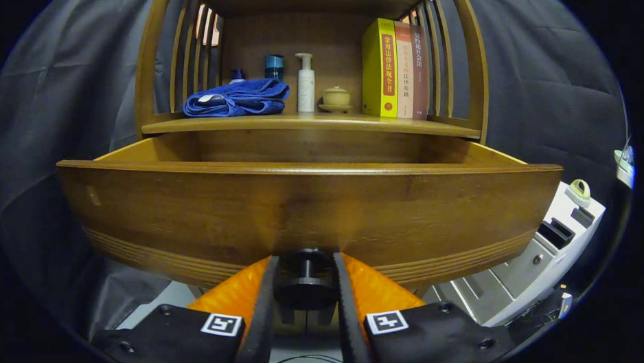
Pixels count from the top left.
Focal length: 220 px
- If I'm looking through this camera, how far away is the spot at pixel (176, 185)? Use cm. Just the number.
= 12.4
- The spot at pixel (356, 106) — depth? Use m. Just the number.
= 0.732
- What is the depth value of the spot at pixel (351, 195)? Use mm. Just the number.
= 132
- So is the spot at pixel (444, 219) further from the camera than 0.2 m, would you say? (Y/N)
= N
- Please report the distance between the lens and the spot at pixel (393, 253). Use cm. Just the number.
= 15.4
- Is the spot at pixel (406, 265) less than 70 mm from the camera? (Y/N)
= N
